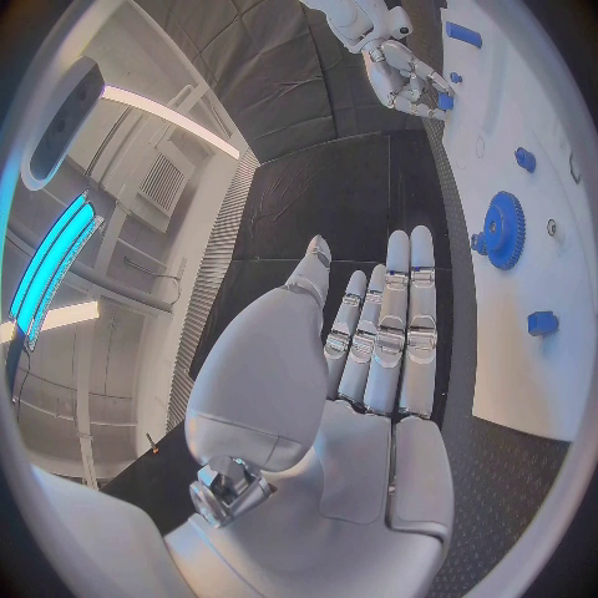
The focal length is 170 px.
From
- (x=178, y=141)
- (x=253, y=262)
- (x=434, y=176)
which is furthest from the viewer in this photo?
(x=178, y=141)

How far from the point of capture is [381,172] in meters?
0.700

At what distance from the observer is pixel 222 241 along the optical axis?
51.83 inches

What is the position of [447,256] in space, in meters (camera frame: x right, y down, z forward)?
(0.568, -0.138, 0.504)

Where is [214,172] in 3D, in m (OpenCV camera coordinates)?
(-1.216, -1.426, 1.917)

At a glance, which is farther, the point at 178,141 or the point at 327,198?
the point at 178,141

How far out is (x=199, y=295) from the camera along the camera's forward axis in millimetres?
1341

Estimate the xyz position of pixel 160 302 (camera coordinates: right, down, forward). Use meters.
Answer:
(-1.704, 0.019, 1.605)

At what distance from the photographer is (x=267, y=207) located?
1079 mm

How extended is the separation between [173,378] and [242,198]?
1493 millimetres

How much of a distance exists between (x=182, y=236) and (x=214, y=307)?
4.432 feet

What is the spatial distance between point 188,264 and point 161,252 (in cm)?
74.0

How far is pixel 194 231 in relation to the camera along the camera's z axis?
1750 mm

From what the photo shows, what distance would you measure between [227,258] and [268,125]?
0.850m

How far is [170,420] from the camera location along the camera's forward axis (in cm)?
121.7

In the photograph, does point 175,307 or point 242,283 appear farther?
point 175,307

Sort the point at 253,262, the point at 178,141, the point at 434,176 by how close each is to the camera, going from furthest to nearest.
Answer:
the point at 178,141 > the point at 253,262 > the point at 434,176

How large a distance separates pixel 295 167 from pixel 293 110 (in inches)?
12.32

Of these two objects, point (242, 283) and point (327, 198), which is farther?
point (242, 283)

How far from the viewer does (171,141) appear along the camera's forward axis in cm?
145.6

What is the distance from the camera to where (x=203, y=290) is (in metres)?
1.327

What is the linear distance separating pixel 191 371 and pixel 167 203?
1881mm

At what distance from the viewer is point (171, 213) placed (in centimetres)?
185.7
